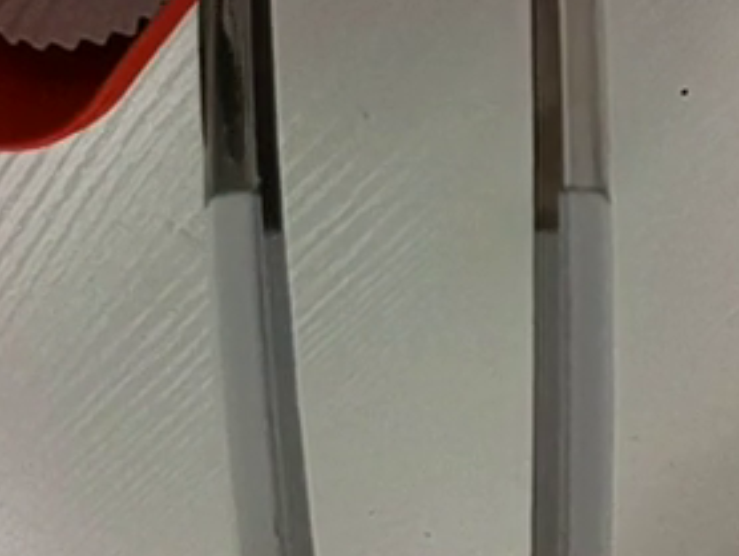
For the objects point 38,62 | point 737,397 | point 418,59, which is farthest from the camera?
point 737,397

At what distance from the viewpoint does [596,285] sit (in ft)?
0.205

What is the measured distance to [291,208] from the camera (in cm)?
20.4

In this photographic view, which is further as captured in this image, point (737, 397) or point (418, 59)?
point (737, 397)

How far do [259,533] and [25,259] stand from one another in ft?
0.518

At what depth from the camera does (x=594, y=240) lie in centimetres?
6.3

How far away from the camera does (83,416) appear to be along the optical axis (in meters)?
0.229

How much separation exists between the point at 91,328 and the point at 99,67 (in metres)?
0.091

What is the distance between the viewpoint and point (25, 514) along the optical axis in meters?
0.247

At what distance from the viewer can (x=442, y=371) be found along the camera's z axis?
23.1cm

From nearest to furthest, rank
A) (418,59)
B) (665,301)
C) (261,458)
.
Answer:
1. (261,458)
2. (418,59)
3. (665,301)

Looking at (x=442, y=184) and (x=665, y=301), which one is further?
(x=665, y=301)

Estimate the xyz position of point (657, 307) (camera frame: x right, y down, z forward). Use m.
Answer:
(0.074, 0.008, 0.227)

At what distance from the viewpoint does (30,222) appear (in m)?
0.200

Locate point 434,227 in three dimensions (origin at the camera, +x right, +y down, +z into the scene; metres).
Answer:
(0.015, -0.012, 0.209)

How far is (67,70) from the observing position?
14.5 centimetres

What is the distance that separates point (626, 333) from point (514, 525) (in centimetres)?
7.2

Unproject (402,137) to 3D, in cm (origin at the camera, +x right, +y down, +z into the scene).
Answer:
(0.7, -3.1, 19.7)

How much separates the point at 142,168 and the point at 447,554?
148mm

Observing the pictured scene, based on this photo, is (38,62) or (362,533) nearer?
(38,62)

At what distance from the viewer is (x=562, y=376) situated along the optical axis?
0.062 m

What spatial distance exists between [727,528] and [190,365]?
0.179m

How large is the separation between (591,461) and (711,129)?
0.161m
